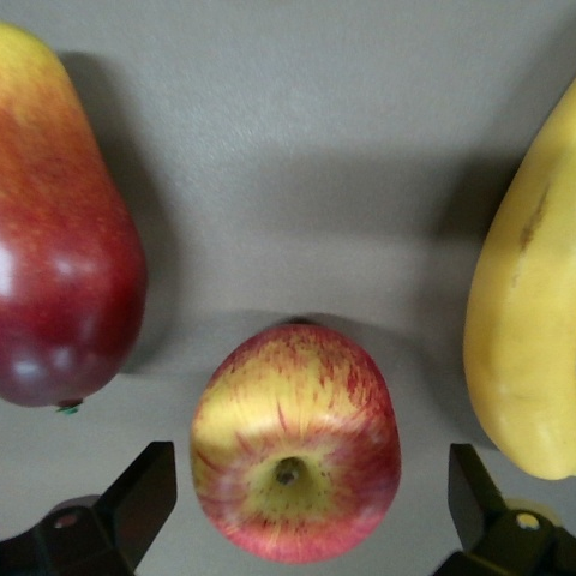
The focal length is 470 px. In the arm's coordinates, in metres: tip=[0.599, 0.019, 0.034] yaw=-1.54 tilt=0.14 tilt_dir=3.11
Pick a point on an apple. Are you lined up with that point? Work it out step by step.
Apple: pixel (294, 444)
Going straight down, the gripper lands at: (311, 468)
Offset right in the picture ≈ -0.002 m
Offset up in the picture ≈ 0.025 m
Picture right, in the arm's axes = (cos(yaw), sin(yaw)) = (cos(-1.54), sin(-1.54)) = (0.031, -1.000)
Picture up, in the arm's axes = (-sin(yaw), cos(yaw)) = (1.000, 0.031)
Move = offset right × picture right + offset up × picture up = -0.002 × (0.031, -1.000) + 0.025 × (1.000, 0.031) = (0.025, 0.003) m
Goal = tip + move = (0.599, 0.019) + (0.025, 0.003) = (0.624, 0.022) m
Length of the move = √(0.025² + 0.003²) = 0.025 m
Lined up (within 0.02 m)? 0.025 ≥ 0.02, so no
